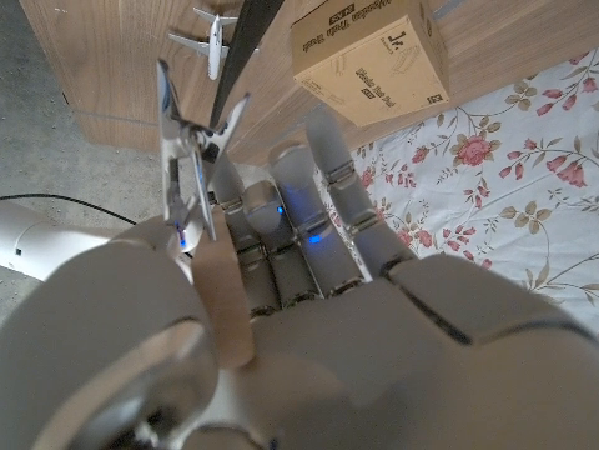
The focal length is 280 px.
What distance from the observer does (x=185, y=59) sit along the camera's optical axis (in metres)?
0.426

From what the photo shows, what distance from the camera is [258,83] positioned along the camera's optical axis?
1.658 feet

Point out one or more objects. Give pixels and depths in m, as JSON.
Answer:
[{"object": "package", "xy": [371, 56], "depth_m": 0.339}]

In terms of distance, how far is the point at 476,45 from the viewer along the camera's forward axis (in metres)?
0.442

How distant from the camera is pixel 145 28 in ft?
1.181

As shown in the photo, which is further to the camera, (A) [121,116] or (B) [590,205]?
(A) [121,116]

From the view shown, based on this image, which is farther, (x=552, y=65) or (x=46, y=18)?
(x=552, y=65)

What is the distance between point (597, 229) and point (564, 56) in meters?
0.248

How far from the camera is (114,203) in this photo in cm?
78.8

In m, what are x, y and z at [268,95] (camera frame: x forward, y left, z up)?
(0.551, 0.063, 0.234)

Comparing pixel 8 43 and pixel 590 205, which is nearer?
pixel 590 205

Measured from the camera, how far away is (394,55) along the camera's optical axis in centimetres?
34.0

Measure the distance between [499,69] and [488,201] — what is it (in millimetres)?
215

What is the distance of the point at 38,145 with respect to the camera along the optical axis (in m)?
0.696

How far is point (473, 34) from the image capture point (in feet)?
1.370

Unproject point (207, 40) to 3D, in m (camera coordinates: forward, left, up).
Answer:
(0.388, 0.132, 0.240)

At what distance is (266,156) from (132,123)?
0.411 metres

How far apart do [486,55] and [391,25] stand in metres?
0.266
